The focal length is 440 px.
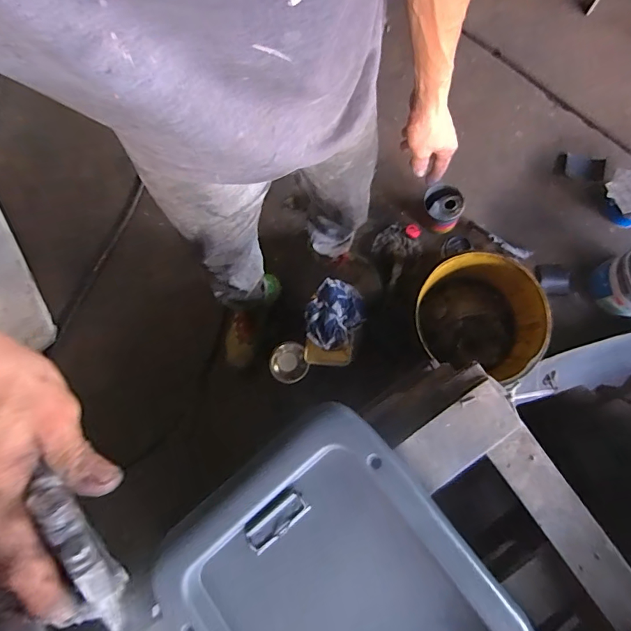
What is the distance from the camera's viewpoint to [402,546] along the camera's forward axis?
20.43 inches

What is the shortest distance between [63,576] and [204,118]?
278mm

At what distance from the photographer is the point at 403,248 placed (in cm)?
118.6

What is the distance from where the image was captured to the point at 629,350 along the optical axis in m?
1.02

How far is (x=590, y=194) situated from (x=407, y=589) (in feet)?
3.54

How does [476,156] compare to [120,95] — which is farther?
[476,156]

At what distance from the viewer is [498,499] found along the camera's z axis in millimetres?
791

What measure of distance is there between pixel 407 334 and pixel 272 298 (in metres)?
0.38

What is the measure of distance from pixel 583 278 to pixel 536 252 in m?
0.13

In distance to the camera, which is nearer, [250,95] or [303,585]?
[250,95]

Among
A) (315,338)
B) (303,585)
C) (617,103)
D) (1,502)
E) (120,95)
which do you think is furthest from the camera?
(617,103)

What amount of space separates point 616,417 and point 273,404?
2.471ft

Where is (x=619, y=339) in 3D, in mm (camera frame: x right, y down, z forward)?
(764, 56, 1038)

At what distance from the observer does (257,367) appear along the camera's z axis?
1192mm

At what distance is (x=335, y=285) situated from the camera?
3.199 ft

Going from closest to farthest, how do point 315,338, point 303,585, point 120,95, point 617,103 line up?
point 120,95, point 303,585, point 315,338, point 617,103

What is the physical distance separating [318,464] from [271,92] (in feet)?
1.33

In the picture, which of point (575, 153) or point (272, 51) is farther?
point (575, 153)

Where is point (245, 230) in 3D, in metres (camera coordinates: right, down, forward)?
(-0.118, -0.154, 0.769)

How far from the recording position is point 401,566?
51.9cm

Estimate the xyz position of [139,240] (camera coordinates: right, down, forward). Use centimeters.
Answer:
(-52.3, -23.9, 137.7)

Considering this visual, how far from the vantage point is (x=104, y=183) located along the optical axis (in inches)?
53.15

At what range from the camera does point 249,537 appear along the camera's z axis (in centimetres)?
53.9
